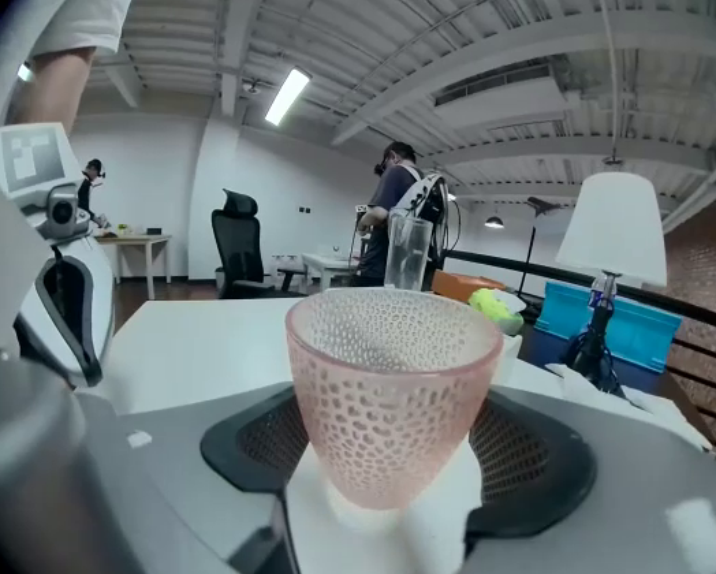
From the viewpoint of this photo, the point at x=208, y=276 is 10.3 ft away.
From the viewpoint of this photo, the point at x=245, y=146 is 9.5 ft away.
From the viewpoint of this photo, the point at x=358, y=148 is 12.3 ft away.
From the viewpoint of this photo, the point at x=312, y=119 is 10.1 ft away.
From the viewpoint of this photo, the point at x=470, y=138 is 9.1 ft away.
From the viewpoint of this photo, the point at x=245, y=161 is 9.8 ft away.
